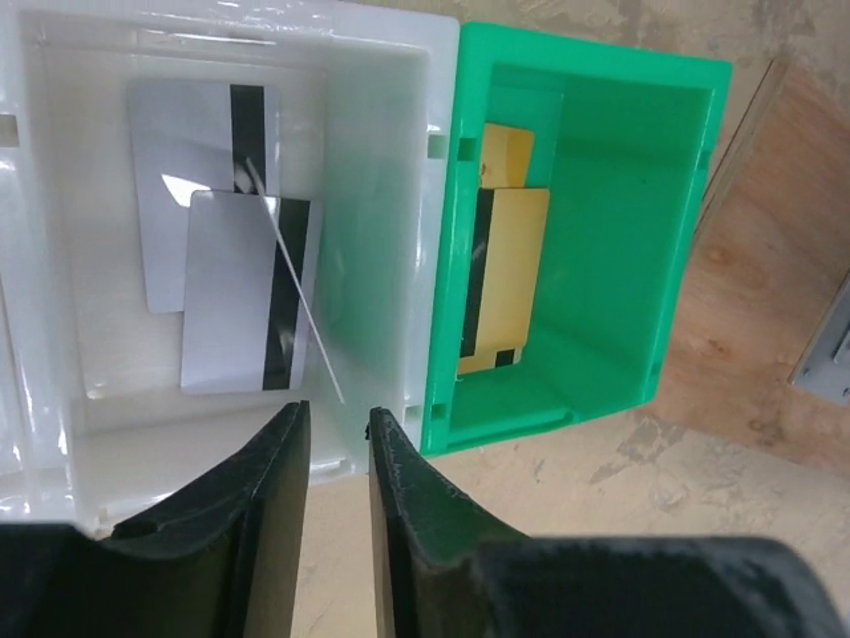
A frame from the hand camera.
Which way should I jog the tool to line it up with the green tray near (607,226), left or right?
right
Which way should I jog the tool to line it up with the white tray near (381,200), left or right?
right
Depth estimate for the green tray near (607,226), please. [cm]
25.5
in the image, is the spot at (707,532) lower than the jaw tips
yes
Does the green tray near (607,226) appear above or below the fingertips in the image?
above
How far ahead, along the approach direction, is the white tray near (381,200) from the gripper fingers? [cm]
7.7
